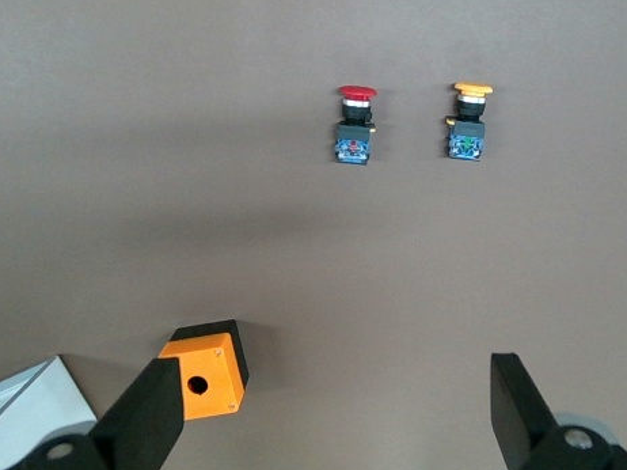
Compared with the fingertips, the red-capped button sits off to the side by 1 mm right.
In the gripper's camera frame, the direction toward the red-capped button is up.
